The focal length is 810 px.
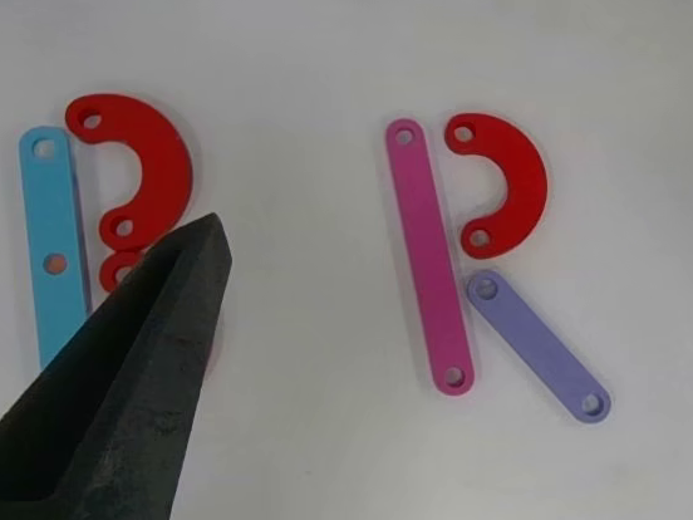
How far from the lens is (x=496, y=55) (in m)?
0.39

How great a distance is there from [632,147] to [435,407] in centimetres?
15.7

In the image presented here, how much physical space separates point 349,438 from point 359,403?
0.02 metres

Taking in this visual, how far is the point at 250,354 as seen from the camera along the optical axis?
0.37m

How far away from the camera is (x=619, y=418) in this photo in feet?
1.17

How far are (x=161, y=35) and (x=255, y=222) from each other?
0.10 metres

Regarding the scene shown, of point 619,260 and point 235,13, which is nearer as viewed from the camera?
point 619,260

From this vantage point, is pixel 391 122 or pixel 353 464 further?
pixel 391 122

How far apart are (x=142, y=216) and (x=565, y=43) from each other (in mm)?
214

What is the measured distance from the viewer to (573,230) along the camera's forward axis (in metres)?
0.37

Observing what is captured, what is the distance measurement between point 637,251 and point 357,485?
168 millimetres

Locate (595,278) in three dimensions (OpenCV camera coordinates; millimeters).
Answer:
(117, 8, 368)

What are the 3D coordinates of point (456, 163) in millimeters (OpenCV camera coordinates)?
(53, -45, 381)

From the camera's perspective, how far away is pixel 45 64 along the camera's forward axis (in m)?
0.40

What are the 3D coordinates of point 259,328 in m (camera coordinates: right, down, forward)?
(-0.037, 0.030, 0.370)

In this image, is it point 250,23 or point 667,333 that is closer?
point 667,333

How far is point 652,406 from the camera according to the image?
1.171ft

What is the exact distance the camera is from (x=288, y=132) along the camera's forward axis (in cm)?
38.6

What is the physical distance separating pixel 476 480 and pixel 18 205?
0.23m

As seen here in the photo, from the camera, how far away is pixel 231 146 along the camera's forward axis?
1.264 ft

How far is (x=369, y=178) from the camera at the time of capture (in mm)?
380
